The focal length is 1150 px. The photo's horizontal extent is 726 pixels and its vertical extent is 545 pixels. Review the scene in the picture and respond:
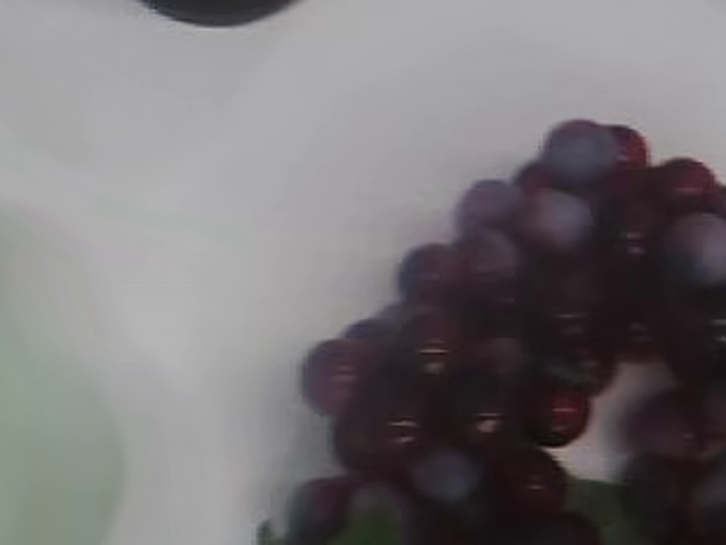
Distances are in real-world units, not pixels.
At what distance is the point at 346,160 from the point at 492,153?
0.138ft

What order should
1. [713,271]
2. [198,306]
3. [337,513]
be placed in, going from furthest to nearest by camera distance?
[198,306] > [713,271] > [337,513]

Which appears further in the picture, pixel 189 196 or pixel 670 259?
pixel 189 196

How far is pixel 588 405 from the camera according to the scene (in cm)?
28.5

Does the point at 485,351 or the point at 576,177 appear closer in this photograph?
the point at 485,351

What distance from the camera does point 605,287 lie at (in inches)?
11.29

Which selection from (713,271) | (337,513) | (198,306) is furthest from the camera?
(198,306)

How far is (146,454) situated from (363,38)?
0.14 m

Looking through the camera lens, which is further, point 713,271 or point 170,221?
point 170,221

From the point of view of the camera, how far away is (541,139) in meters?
0.34

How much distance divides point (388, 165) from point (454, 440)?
10.9 cm

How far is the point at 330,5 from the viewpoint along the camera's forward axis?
0.35 metres

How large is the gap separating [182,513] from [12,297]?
80mm

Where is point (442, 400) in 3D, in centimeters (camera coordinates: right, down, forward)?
(1.8, 2.8, 25.8)

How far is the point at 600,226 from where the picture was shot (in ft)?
0.95

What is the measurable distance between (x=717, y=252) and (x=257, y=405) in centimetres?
12.7

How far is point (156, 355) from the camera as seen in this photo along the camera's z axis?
0.33 metres

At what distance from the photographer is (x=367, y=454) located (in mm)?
255

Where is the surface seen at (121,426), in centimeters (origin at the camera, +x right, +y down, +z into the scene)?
(-6.8, 4.3, 32.1)

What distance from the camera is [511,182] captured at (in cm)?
30.7

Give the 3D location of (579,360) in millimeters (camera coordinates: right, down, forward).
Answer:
(51, 21, 283)

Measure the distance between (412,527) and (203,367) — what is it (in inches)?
3.87

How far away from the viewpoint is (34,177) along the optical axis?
33.7cm
